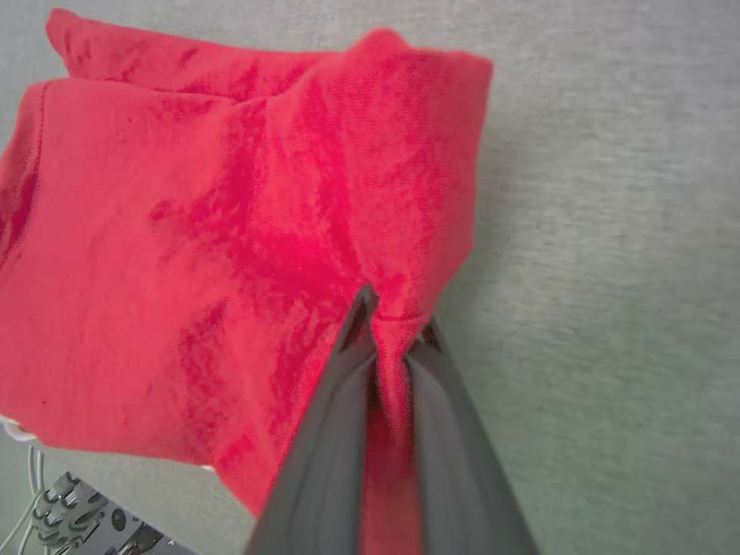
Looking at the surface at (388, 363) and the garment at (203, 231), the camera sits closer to the surface at (388, 363).
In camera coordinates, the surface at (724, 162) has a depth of 9.3 cm.
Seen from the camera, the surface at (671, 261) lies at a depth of 9.6 cm.
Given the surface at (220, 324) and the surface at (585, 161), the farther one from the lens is the surface at (220, 324).
